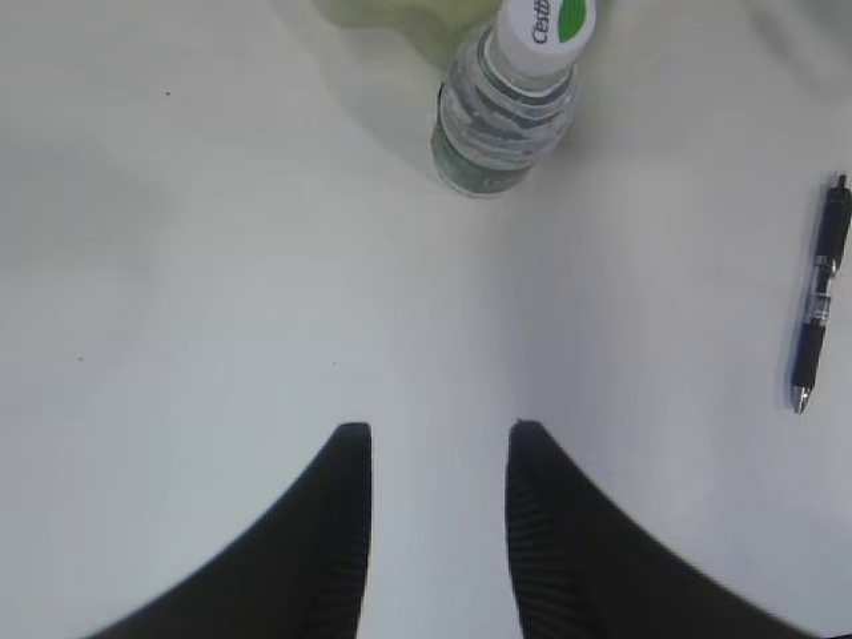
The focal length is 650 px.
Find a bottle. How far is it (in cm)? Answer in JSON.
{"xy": [507, 99], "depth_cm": 25.9}
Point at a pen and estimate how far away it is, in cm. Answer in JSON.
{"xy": [839, 200], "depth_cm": 40.1}
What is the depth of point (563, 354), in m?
0.395
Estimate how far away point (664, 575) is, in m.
0.072
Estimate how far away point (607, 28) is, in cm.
40.6
